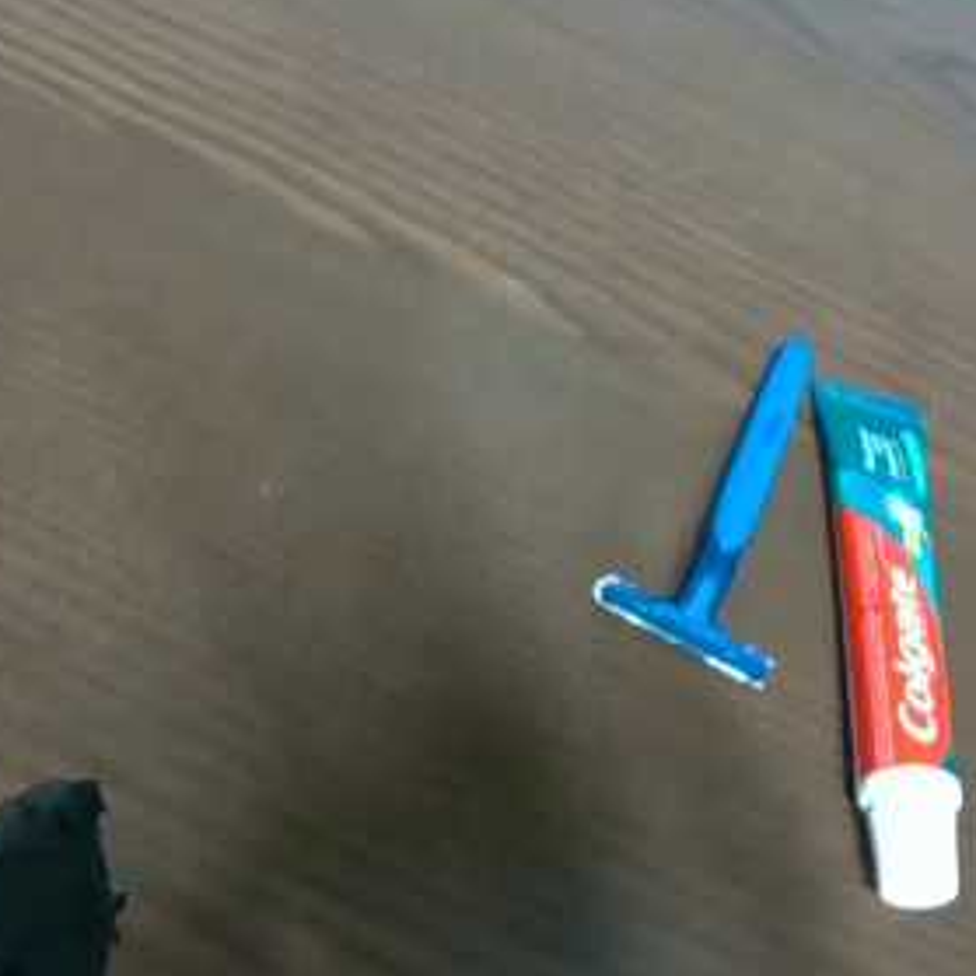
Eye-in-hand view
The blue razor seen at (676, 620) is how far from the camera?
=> It's roughly 0.261 meters from the lens.
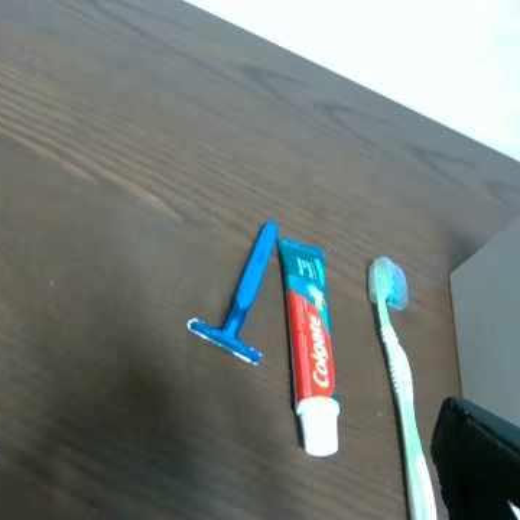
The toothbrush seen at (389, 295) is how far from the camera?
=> It's roughly 0.324 meters from the lens.
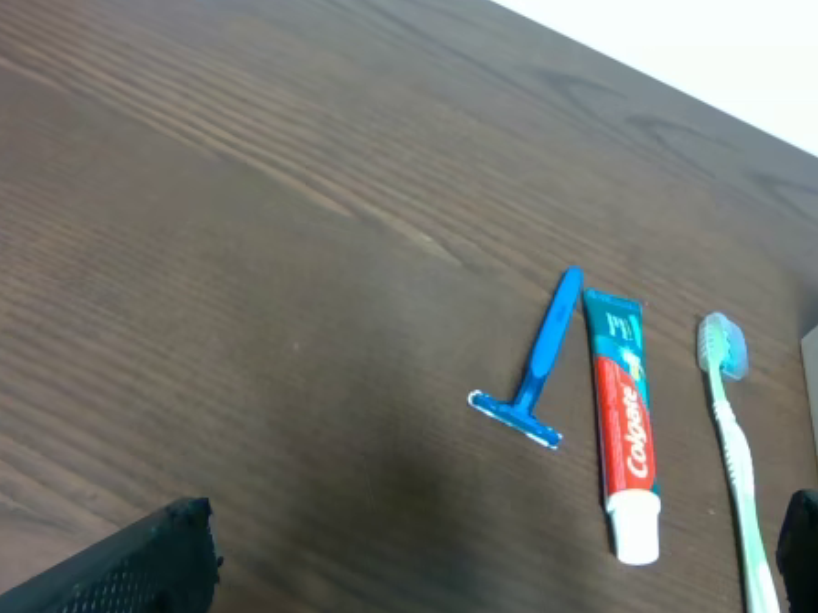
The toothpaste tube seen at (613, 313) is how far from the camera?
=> It's roughly 0.319 meters from the lens.
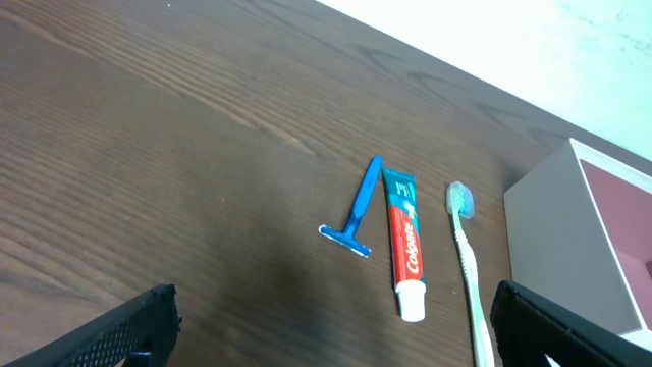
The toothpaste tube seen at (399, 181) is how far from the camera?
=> It's roughly 0.316 meters from the lens.
